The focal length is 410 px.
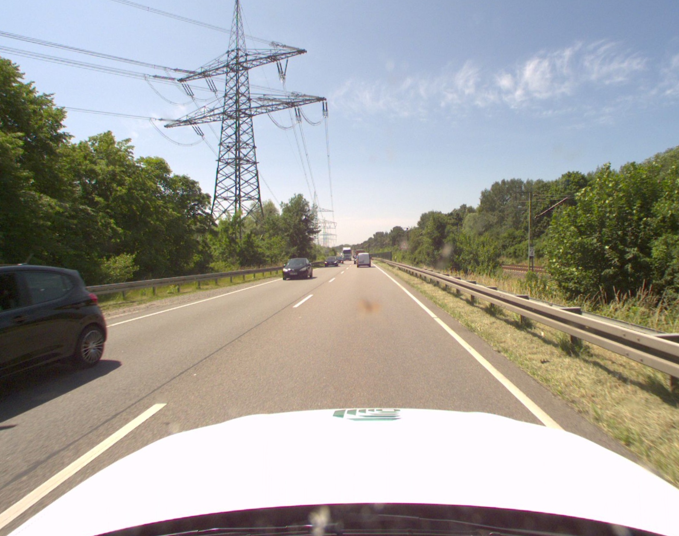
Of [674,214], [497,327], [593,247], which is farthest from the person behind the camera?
[593,247]

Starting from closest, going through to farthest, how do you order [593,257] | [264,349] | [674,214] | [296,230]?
[264,349]
[674,214]
[593,257]
[296,230]

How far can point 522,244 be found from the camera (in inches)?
2958

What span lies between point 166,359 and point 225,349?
88cm

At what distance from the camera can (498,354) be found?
6064 mm

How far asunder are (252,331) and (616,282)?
9691 mm

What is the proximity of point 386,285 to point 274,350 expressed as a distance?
43.2ft

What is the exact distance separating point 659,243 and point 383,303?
730cm

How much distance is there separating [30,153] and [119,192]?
685 centimetres

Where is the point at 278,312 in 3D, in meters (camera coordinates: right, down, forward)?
(-1.60, 1.17, 11.12)

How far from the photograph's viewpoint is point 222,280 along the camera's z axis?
29120 millimetres

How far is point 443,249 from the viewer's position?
125 feet

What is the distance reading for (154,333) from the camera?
28.2 ft

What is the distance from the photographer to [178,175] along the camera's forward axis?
33412 mm

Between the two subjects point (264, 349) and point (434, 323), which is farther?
point (434, 323)

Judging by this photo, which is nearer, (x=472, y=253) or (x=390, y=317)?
(x=390, y=317)

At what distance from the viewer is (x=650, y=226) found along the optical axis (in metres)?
9.96

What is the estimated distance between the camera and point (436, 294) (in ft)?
47.3

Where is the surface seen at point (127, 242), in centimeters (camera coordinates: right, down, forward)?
(-1301, -158, 2624)

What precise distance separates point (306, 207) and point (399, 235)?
26.0 metres

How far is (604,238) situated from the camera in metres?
10.8

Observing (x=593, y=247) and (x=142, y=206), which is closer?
(x=593, y=247)

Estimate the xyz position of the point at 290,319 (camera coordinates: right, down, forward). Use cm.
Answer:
(-113, 119, 995)
